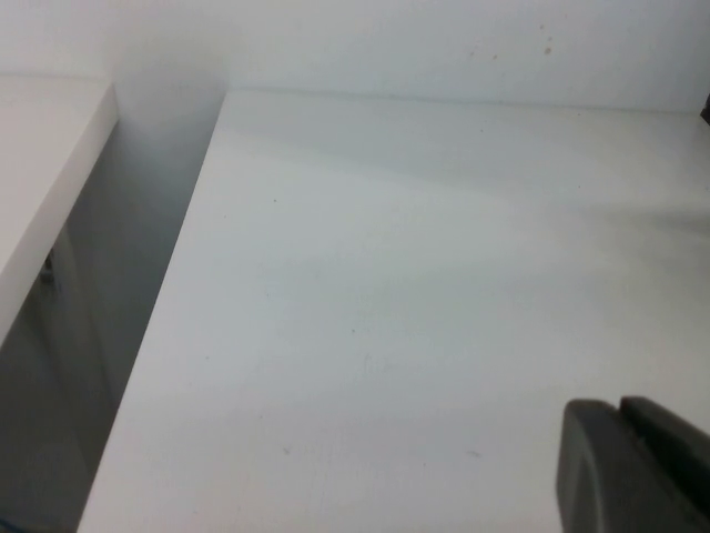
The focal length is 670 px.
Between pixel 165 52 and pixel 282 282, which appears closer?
pixel 282 282

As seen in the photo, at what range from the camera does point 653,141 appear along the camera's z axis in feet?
1.83

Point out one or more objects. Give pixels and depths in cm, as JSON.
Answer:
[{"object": "plain white flat table", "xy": [422, 290], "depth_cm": 38.4}]

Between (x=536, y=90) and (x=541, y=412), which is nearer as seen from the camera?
(x=541, y=412)

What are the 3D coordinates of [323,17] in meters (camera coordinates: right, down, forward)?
(-0.023, -0.212, 0.553)

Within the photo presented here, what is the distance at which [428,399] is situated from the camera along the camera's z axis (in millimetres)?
318

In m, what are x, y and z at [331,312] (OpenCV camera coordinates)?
(-0.011, 0.020, 0.361)

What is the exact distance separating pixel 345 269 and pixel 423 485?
0.15 meters

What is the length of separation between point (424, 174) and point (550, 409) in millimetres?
222

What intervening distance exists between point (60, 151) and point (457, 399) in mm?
335

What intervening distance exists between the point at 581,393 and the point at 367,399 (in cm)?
10.6

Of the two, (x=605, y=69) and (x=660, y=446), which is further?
(x=605, y=69)

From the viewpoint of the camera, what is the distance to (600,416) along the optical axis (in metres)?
0.10

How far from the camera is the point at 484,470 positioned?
28.9cm

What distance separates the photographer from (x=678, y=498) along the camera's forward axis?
79 millimetres

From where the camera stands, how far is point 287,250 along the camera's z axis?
403mm

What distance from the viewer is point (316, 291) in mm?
375

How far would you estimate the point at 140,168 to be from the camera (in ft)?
2.10
